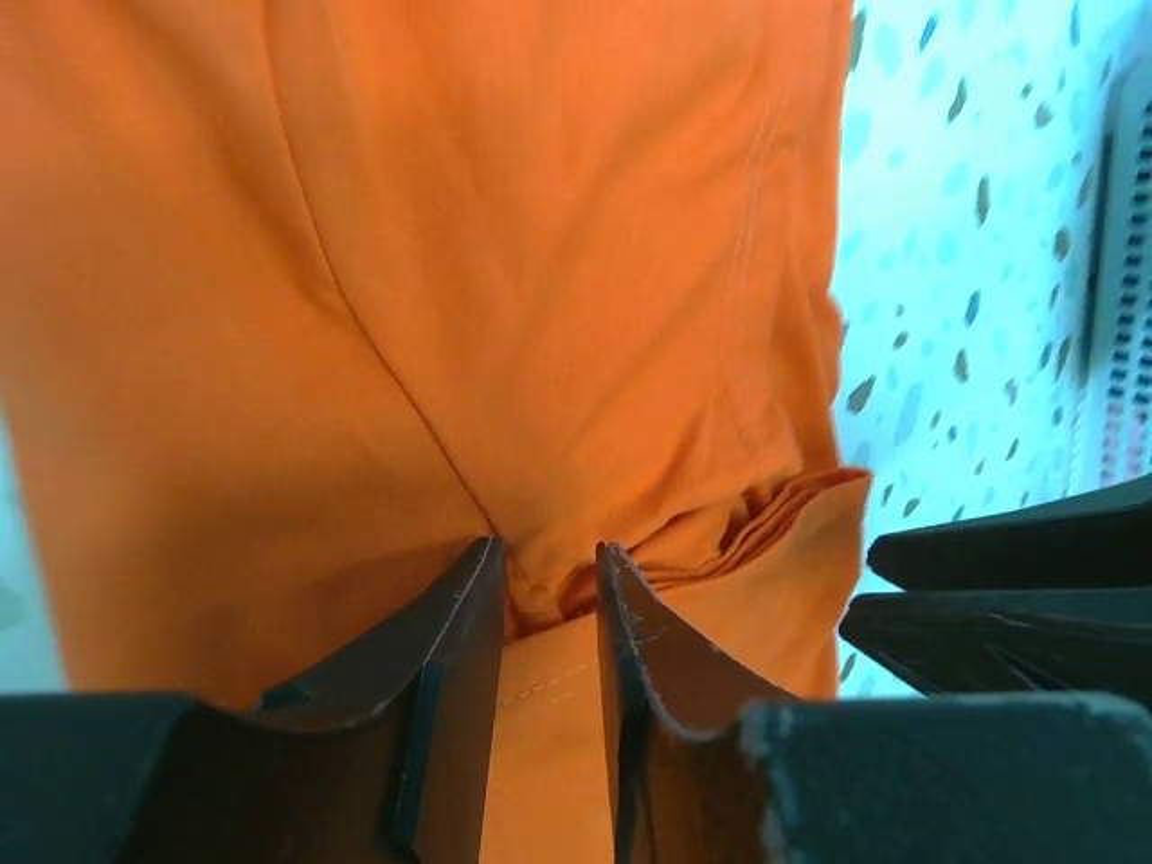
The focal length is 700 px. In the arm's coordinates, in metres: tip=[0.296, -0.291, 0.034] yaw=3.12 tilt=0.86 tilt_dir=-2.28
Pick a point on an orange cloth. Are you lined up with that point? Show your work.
Orange cloth: pixel (378, 283)
Where the gripper would land if it went straight down: (522, 539)
Error right in the image ≈ -0.029 m
Error up in the image ≈ 0.055 m
Image right, in the arm's axes = (cos(yaw), sin(yaw)) = (cos(3.12), sin(3.12)) = (-1.000, 0.022)
Image up, in the arm's axes = (-sin(yaw), cos(yaw)) = (-0.022, -1.000)
Move = error right × image right + error up × image up = -0.029 × (-1.000, 0.022) + 0.055 × (-0.022, -1.000) = (0.028, -0.056) m
Goal = tip + move = (0.296, -0.291) + (0.028, -0.056) = (0.324, -0.347) m
Length of the move = √(0.028² + (-0.056)²) = 0.063 m
Lined up (within 0.02 m)? 0.063 ≥ 0.02, so no
